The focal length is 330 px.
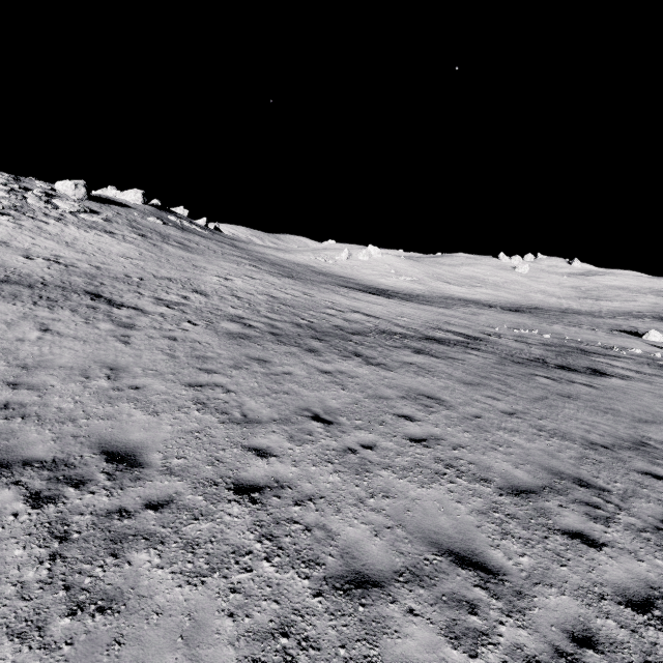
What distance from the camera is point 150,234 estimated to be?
36594mm

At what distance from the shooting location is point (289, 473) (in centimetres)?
603

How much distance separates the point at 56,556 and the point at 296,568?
114 inches

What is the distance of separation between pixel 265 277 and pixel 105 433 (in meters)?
24.7

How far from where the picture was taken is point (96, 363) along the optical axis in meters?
9.17

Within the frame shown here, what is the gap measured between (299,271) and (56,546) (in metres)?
38.7

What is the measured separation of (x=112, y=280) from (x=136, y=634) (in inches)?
765

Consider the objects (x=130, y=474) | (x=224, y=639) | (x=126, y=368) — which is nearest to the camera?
(x=224, y=639)

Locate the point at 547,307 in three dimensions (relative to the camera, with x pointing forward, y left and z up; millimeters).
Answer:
(54312, -35388, 3989)

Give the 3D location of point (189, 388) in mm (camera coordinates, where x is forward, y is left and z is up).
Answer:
(8547, 3672, -1482)

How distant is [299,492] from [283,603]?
1.81 m

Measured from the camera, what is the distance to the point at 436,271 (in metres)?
72.1

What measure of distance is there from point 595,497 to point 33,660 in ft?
29.2

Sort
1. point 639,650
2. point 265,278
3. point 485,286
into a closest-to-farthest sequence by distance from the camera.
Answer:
point 639,650 → point 265,278 → point 485,286

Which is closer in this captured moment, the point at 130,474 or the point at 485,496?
the point at 130,474

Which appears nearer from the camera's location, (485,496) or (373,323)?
(485,496)

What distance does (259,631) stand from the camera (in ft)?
11.7

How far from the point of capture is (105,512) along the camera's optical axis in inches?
184

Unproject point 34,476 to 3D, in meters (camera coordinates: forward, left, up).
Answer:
(5.11, 4.57, -2.23)

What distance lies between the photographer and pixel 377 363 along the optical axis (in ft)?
42.1

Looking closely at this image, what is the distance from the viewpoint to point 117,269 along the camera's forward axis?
21094mm

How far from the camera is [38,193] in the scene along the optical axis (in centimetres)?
3391

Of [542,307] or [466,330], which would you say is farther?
[542,307]
